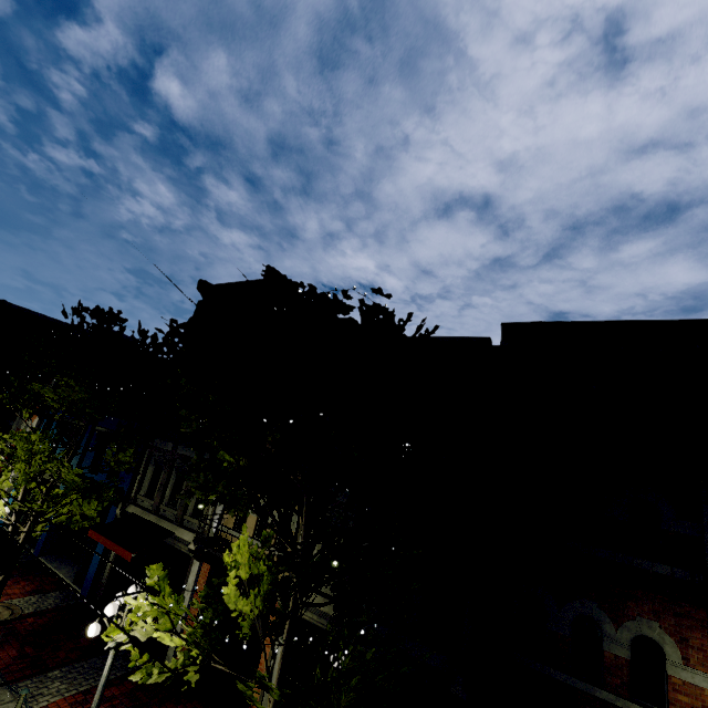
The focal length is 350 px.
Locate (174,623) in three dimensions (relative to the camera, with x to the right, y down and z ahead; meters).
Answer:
(-3.01, 4.51, 5.93)

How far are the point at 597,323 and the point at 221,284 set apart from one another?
49.5ft

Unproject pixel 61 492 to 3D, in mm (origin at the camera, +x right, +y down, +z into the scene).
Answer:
(-12676, 6015, 15336)

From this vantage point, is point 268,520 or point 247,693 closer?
point 247,693

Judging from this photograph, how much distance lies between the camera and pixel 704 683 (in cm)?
634

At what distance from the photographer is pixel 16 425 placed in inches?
932

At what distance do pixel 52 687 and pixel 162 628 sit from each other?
778 centimetres

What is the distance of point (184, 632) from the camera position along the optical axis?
11.7 metres

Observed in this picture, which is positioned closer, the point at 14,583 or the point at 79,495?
the point at 79,495

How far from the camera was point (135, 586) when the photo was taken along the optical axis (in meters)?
8.24

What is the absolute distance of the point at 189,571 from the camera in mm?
12562

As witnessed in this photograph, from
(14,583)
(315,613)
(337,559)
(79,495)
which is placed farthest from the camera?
(14,583)

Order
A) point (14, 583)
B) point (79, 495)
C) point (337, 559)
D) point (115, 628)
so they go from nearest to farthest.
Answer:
1. point (337, 559)
2. point (115, 628)
3. point (79, 495)
4. point (14, 583)

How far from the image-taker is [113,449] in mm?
13438

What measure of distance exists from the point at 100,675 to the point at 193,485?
10221 mm

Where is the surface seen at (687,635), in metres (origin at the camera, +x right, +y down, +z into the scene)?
(6.24, 5.27, 6.62)

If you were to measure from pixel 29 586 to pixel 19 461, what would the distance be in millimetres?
6544

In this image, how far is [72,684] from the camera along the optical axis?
9.90 metres

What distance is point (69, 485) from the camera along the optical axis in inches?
477

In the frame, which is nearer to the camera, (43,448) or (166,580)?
(166,580)

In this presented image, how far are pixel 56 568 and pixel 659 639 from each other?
72.0 feet

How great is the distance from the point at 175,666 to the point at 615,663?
8.23 metres

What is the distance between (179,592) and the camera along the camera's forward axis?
12.5 meters
